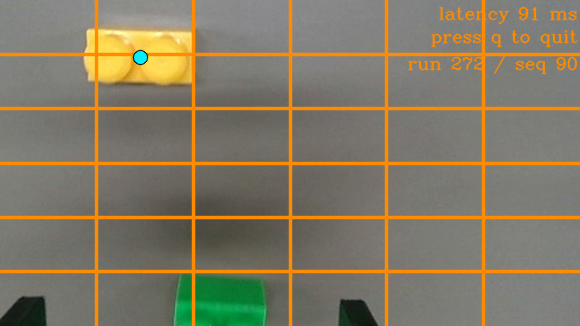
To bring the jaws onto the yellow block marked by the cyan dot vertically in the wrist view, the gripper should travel 8.9 centimeters up.
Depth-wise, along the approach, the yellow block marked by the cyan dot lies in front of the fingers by 13.3 centimeters.
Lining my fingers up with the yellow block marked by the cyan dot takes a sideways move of 4.0 centimeters to the left.
